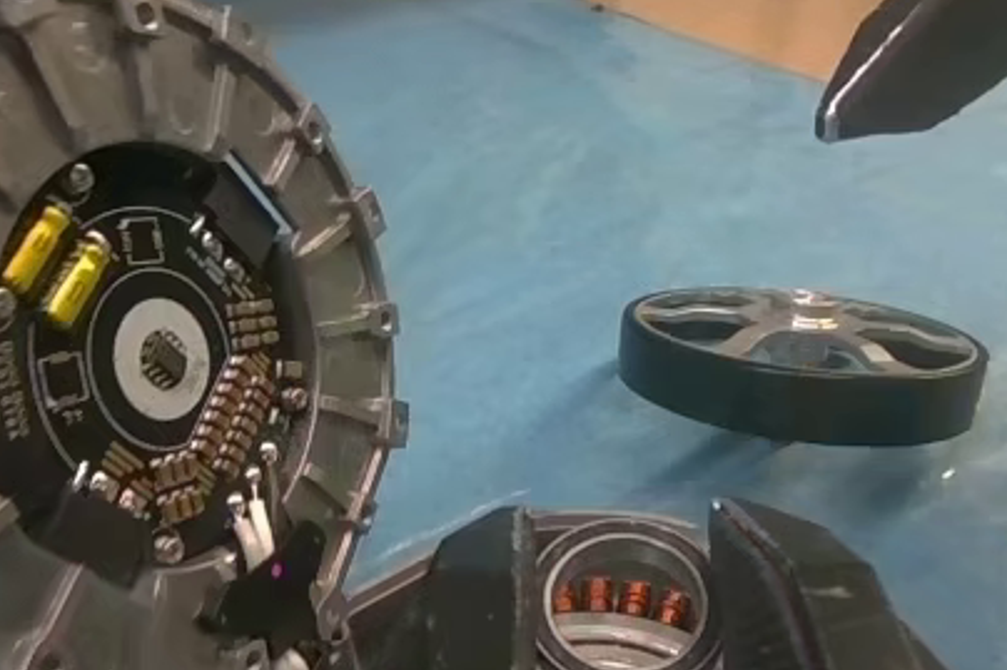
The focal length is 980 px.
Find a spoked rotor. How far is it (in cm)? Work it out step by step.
Location: (803, 362)
Edges: (620, 336), (981, 396)
Span in pixels = √((981 − 620)² + (396 − 336)²) = 366 px
Actual span ≈ 7.9 cm
Depth = focal length × actual span ÷ span in pixels = 980 × 7.9 ÷ 366 = 21.2 cm
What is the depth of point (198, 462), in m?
0.131
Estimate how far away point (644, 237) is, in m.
0.323
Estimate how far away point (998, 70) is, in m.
0.174
